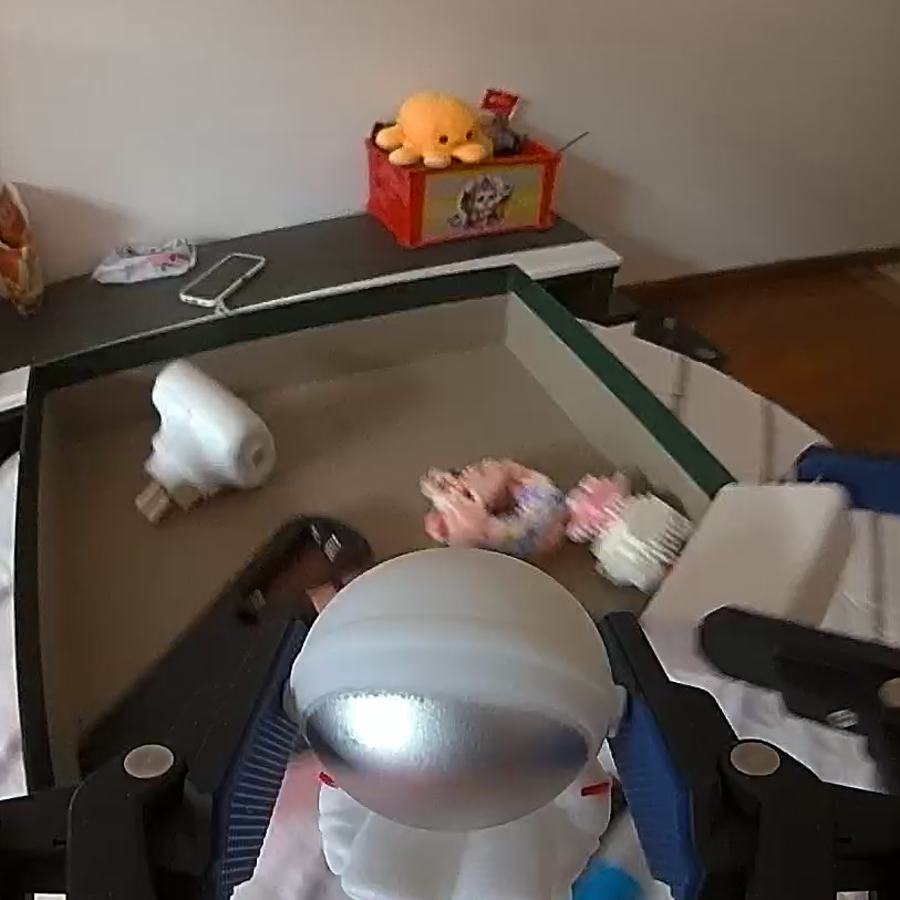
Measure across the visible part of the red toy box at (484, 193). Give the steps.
Physical size: about 36.3 cm
Opposite edges: (369, 192), (553, 194)
Size in pixels = sqrt((553 - 369)^2 + (194 - 192)^2) = 184 px
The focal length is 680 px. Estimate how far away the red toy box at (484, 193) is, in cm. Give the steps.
Distance = focal length * physical size / size in pixels = 680 * 36.3 / 184 = 134.2 cm
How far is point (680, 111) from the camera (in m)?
1.532
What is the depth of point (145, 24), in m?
0.916
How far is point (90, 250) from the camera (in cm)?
112.7
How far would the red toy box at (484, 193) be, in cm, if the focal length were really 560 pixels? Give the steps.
Distance = focal length * physical size / size in pixels = 560 * 36.3 / 184 = 110.5 cm
